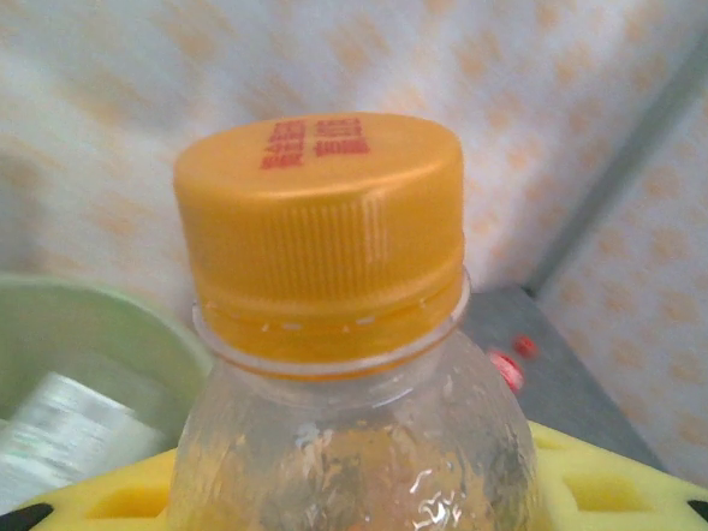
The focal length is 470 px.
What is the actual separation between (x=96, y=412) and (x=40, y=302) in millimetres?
91

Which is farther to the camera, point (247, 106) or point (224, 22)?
point (247, 106)

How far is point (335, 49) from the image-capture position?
1.429 feet

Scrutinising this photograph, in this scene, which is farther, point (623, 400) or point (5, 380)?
point (623, 400)

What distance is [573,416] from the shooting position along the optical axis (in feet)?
2.30

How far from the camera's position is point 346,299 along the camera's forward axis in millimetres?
53

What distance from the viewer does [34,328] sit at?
0.34m

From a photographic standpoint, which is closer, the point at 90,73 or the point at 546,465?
the point at 546,465

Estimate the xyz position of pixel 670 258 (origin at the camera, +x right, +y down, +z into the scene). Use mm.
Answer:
(472, -10, 694)

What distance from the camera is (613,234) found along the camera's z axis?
2.529ft

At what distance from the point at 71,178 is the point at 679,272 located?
0.78 metres

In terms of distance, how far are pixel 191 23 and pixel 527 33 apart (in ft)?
1.12

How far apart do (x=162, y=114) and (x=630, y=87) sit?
23.25 inches

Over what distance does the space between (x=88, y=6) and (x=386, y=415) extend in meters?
0.40

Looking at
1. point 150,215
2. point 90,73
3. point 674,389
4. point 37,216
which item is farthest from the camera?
point 674,389

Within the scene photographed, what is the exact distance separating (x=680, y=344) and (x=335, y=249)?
81.8cm

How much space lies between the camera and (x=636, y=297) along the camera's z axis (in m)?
0.75

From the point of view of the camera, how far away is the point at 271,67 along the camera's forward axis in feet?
1.39

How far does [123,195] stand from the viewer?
0.45 metres

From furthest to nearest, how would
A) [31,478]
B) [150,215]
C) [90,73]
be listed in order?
1. [150,215]
2. [90,73]
3. [31,478]

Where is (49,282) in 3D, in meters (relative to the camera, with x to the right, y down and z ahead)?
(-0.211, 0.012, 0.327)

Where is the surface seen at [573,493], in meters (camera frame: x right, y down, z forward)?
(0.031, 0.032, 0.065)

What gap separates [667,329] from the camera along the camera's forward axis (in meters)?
0.71
